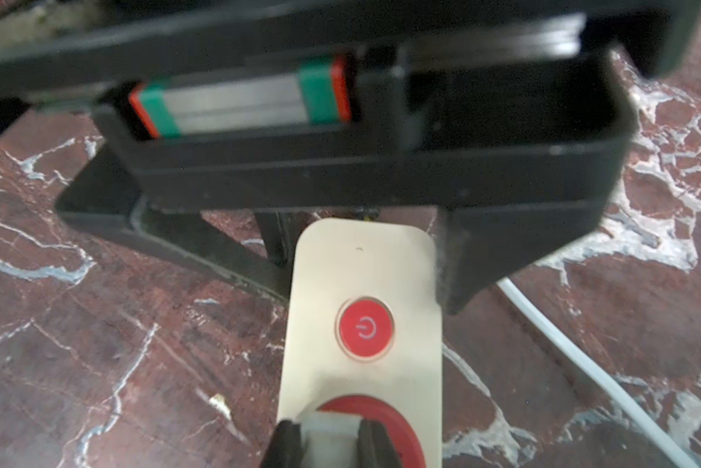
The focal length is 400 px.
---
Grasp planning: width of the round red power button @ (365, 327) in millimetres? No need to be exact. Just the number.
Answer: 16
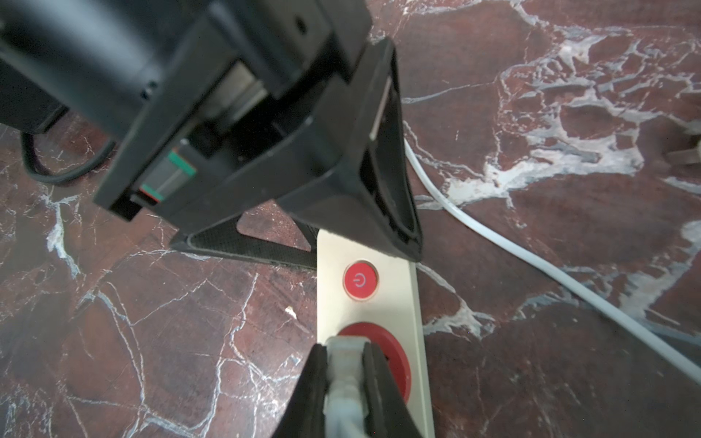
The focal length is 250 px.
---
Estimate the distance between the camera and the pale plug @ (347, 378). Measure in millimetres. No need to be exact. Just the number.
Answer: 74
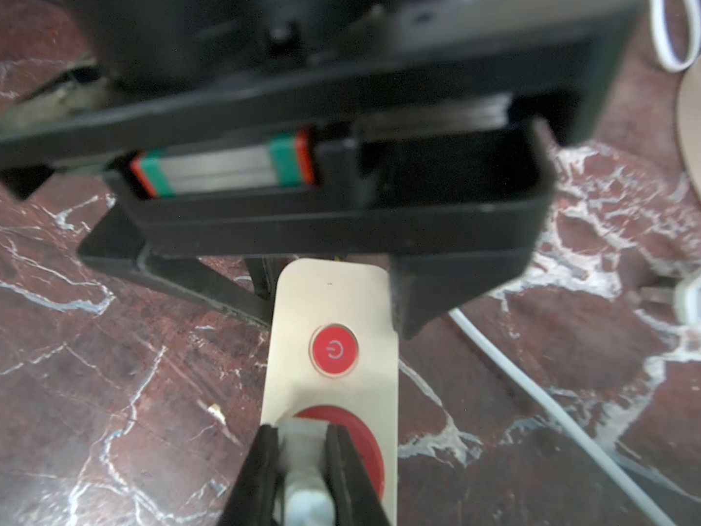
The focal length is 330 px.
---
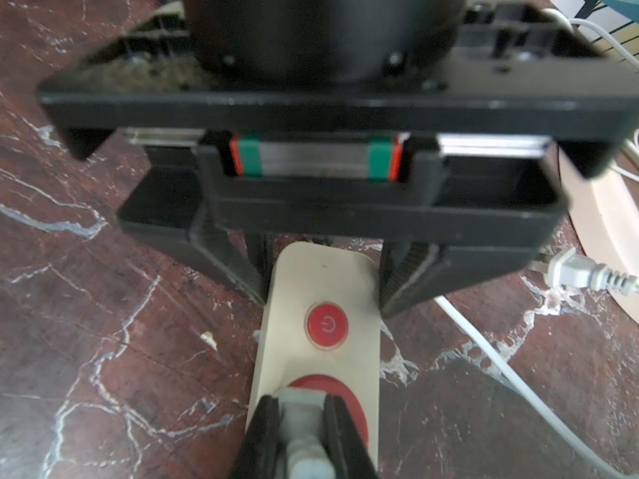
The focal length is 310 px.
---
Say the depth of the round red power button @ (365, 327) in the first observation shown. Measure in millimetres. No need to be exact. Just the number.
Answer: 115
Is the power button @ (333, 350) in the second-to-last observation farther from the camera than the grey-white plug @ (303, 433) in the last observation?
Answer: yes
